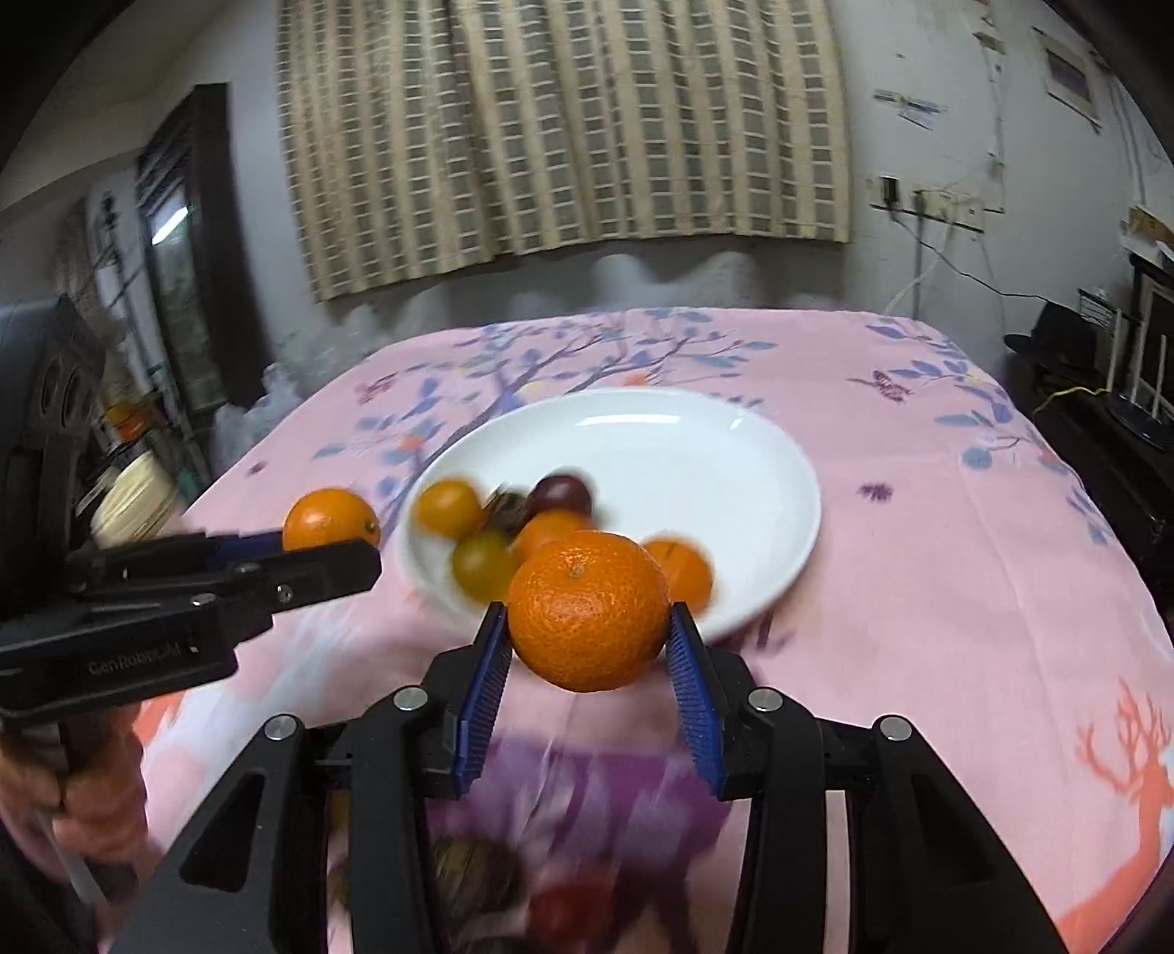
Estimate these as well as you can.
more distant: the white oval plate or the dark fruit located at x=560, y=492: The white oval plate.
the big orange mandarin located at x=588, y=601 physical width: 4.1 cm.
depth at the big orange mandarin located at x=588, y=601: 10.6 cm.
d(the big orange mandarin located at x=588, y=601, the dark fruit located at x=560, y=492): 15.4 cm.
